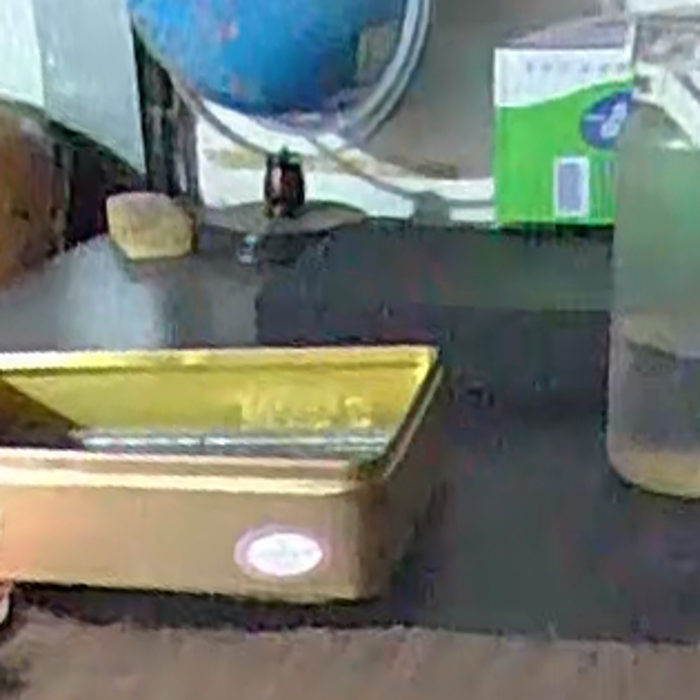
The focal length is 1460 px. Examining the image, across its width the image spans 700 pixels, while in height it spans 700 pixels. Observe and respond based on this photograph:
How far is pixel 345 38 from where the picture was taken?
4.640 ft

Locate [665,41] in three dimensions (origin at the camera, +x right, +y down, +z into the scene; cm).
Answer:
(16.9, -16.4, 79.6)

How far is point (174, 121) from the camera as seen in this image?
5.042ft

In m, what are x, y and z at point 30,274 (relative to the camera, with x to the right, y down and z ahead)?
(-0.312, -0.073, 1.443)

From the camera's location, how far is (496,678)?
584 mm

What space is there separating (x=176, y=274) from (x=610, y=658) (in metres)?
0.86

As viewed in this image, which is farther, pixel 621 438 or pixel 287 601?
pixel 621 438

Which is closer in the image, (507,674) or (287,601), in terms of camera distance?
(507,674)

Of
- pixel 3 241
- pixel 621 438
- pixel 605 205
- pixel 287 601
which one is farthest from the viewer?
pixel 3 241

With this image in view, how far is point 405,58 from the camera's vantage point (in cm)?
149.1

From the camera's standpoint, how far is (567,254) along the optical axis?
3.855ft

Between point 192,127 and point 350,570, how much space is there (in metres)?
0.98

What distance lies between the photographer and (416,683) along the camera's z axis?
1.891 feet

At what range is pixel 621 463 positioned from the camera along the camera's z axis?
0.79m

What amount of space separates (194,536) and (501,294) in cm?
61.5

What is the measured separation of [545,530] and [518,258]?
405mm

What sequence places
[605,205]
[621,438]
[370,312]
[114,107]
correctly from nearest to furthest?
[621,438] < [605,205] < [370,312] < [114,107]

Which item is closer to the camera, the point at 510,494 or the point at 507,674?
the point at 507,674

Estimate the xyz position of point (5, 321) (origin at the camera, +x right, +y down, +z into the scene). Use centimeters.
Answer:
(-34.3, -2.8, 146.7)

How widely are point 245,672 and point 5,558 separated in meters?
0.14

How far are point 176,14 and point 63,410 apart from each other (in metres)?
0.69

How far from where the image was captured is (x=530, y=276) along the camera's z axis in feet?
3.93

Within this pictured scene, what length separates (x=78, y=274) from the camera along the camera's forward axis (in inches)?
56.55
